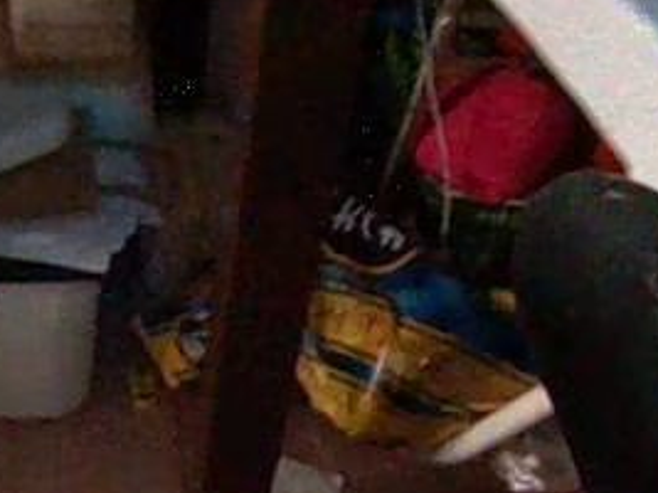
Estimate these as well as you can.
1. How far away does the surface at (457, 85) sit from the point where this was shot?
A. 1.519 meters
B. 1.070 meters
B
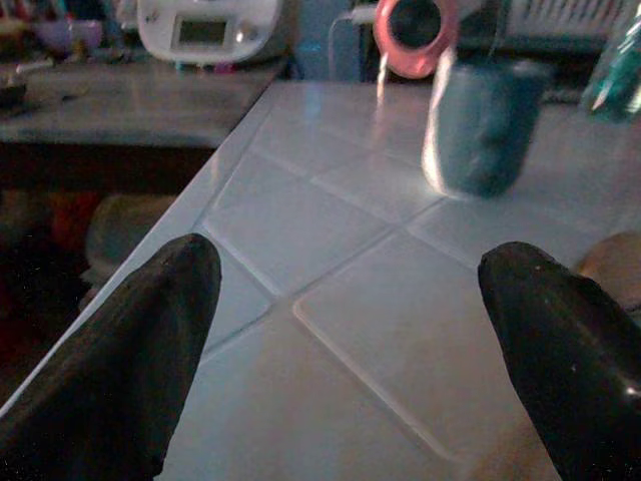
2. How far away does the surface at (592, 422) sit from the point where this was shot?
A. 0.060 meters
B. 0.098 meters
A
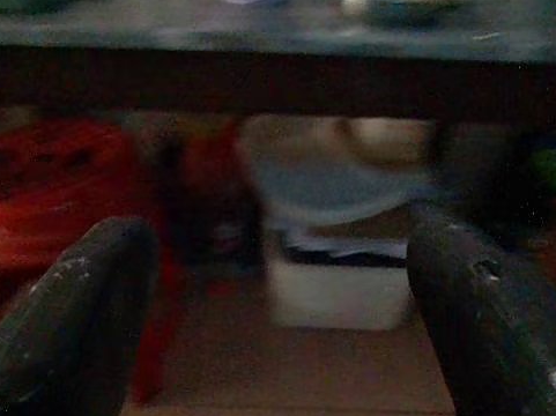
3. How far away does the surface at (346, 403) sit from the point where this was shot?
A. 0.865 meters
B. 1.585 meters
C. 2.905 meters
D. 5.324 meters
A
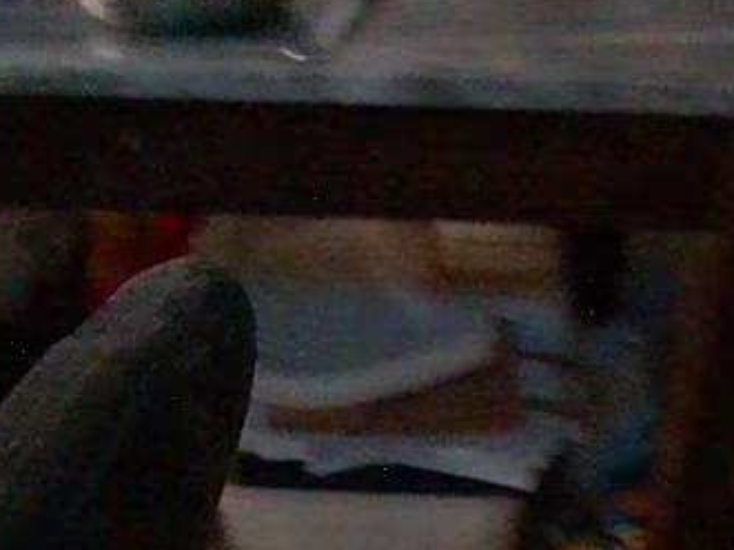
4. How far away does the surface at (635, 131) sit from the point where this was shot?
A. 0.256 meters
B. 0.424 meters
B
